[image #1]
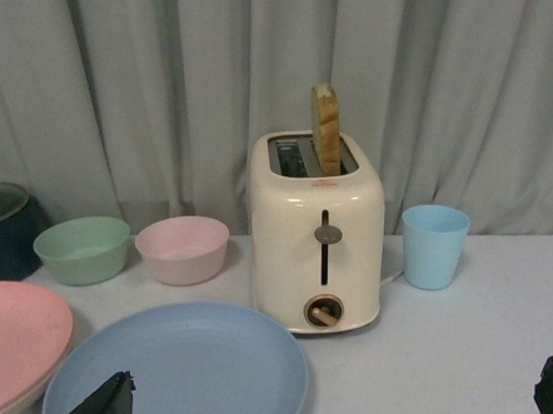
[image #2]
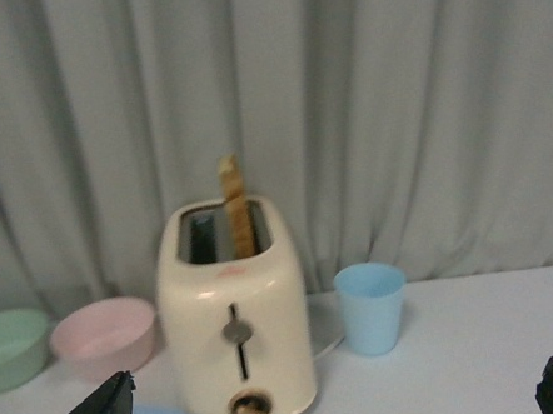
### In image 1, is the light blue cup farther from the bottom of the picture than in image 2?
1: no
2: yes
2

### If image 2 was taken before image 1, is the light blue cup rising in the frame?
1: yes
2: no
1

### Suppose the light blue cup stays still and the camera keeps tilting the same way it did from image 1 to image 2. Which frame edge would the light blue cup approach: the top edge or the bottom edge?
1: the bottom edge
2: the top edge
1

